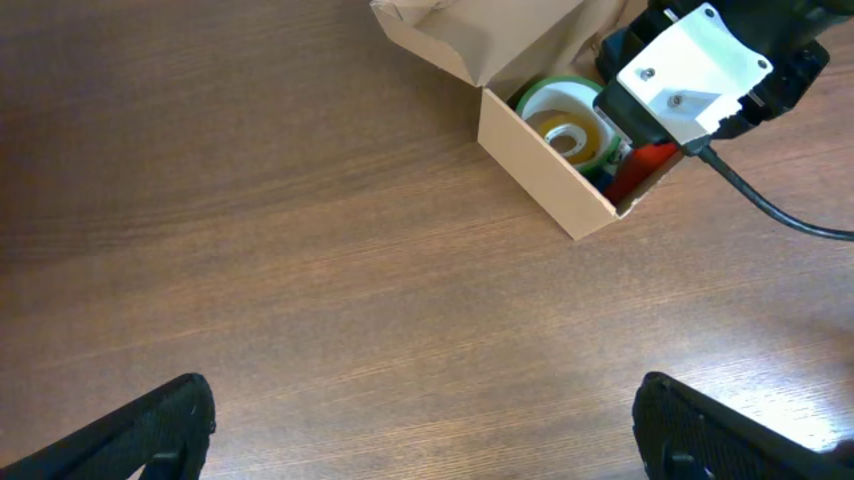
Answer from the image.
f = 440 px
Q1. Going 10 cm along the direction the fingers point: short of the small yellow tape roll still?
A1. yep

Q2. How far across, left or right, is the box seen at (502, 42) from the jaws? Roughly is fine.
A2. right 6 cm

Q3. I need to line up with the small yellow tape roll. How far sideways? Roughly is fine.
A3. right 13 cm

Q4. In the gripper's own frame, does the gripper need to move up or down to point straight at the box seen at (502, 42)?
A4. up

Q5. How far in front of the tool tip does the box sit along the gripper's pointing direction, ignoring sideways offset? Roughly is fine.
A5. roughly 29 cm

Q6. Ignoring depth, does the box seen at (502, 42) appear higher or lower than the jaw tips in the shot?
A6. higher

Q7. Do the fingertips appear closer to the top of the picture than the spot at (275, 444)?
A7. yep

